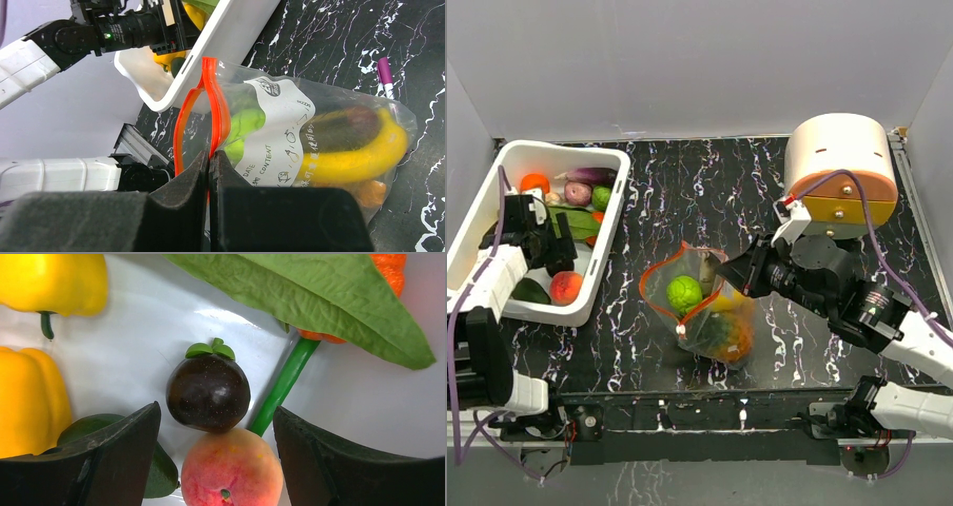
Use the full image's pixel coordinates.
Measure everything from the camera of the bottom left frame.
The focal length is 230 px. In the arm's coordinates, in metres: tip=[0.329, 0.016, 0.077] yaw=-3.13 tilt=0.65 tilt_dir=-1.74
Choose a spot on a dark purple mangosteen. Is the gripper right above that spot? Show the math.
Dark purple mangosteen: pixel (207, 391)
Where the gripper would land: (214, 408)
Error right in the image ≈ -0.005 m
Error up in the image ≈ 0.011 m
Image right, in the arm's axes = (cos(yaw), sin(yaw)) = (cos(-3.13), sin(-3.13)) = (-1.000, -0.012)
Image up, in the arm's axes = (-sin(yaw), cos(yaw)) = (0.012, -1.000)
Move = error right * image right + error up * image up = -0.005 * (-1.000, -0.012) + 0.011 * (0.012, -1.000) = (0.005, -0.011) m
Goal = tip + move = (0.329, 0.016) + (0.005, -0.011) = (0.334, 0.005) m
Distance to move = sqrt(0.005^2 + (-0.011)^2) = 0.012 m
Lined up (within 0.02 m)? 0.012 < 0.02, so yes
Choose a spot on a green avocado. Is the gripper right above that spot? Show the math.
Green avocado: pixel (157, 466)
Where the gripper would land: (214, 408)
Error right in the image ≈ -0.045 m
Error up in the image ≈ -0.053 m
Image right, in the arm's axes = (cos(yaw), sin(yaw)) = (cos(-3.13), sin(-3.13)) = (-1.000, -0.012)
Image up, in the arm's axes = (-sin(yaw), cos(yaw)) = (0.012, -1.000)
Move = error right * image right + error up * image up = -0.045 * (-1.000, -0.012) + (-0.053) * (0.012, -1.000) = (0.044, 0.054) m
Goal = tip + move = (0.329, 0.016) + (0.044, 0.054) = (0.373, 0.070) m
Distance to move = sqrt(0.044^2 + 0.054^2) = 0.070 m
Lined up (within 0.02 m)? 0.070 >= 0.02, so no
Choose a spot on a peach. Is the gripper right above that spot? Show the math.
Peach: pixel (231, 468)
Where the gripper would land: (214, 408)
Error right in the image ≈ 0.011 m
Error up in the image ≈ -0.041 m
Image right, in the arm's axes = (cos(yaw), sin(yaw)) = (cos(-3.13), sin(-3.13)) = (-1.000, -0.012)
Image up, in the arm's axes = (-sin(yaw), cos(yaw)) = (0.012, -1.000)
Move = error right * image right + error up * image up = 0.011 * (-1.000, -0.012) + (-0.041) * (0.012, -1.000) = (-0.011, 0.041) m
Goal = tip + move = (0.329, 0.016) + (-0.011, 0.041) = (0.318, 0.057) m
Distance to move = sqrt((-0.011)^2 + 0.041^2) = 0.042 m
Lined up (within 0.02 m)? 0.042 >= 0.02, so no
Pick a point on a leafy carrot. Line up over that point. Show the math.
Leafy carrot: pixel (388, 267)
Where the gripper would land: (214, 408)
Error right in the image ≈ 0.101 m
Error up in the image ≈ 0.088 m
Image right, in the arm's axes = (cos(yaw), sin(yaw)) = (cos(-3.13), sin(-3.13)) = (-1.000, -0.012)
Image up, in the arm's axes = (-sin(yaw), cos(yaw)) = (0.012, -1.000)
Move = error right * image right + error up * image up = 0.101 * (-1.000, -0.012) + 0.088 * (0.012, -1.000) = (-0.100, -0.089) m
Goal = tip + move = (0.329, 0.016) + (-0.100, -0.089) = (0.229, -0.073) m
Distance to move = sqrt((-0.100)^2 + (-0.089)^2) = 0.134 m
Lined up to begin with (within 0.02 m)? 0.134 >= 0.02, so no
